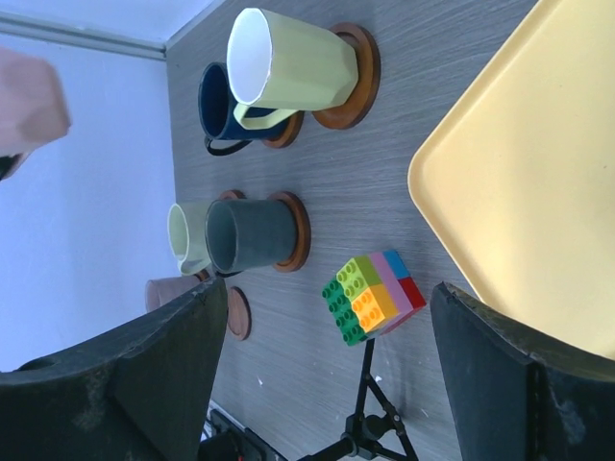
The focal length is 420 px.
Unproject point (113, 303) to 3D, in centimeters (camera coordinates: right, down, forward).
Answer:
(-41.0, 15.5, 91.1)

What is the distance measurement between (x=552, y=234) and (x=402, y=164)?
0.155 metres

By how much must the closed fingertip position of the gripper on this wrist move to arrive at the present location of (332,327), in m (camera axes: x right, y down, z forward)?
(0.024, 0.098, 0.357)

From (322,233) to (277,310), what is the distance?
0.541 ft

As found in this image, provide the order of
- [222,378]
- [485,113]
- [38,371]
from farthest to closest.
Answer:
[222,378]
[485,113]
[38,371]

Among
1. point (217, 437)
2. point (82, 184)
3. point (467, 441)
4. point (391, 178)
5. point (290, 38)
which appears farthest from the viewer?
point (82, 184)

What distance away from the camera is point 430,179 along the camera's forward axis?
1.212ft

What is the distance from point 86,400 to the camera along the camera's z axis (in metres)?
0.066

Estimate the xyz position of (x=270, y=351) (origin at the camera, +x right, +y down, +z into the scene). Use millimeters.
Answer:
(-55, 185, 635)

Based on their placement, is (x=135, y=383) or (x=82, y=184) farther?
(x=82, y=184)

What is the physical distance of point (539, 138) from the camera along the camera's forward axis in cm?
29.0

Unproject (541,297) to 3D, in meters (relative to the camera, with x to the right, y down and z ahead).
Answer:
(0.175, 0.050, 0.296)

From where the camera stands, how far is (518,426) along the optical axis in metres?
0.075

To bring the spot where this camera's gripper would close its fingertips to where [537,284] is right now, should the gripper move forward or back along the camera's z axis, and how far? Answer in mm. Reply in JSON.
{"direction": "forward", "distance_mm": 149}

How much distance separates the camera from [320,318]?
1.728 ft

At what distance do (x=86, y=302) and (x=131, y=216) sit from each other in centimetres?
19.7

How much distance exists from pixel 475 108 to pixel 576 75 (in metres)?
0.076

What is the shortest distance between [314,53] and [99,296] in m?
0.739

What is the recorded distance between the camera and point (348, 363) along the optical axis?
0.489m

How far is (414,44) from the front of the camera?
374mm

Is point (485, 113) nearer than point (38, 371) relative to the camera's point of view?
No

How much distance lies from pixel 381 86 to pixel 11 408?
40.9cm

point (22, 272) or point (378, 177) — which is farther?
point (22, 272)

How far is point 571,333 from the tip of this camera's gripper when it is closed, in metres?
0.230

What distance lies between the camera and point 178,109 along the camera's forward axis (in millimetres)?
853

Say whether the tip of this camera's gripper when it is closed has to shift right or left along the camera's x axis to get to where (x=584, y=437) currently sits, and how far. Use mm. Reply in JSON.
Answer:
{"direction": "right", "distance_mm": 31}

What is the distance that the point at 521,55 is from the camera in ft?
0.969
